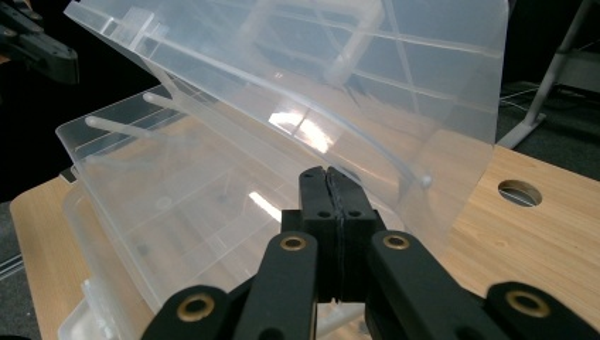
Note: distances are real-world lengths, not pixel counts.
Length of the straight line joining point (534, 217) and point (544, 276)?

3.3 inches

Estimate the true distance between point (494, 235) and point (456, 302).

14.5 inches

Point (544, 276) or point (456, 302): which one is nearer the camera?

point (456, 302)

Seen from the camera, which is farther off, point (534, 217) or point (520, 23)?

point (520, 23)

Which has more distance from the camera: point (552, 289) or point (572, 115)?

point (572, 115)

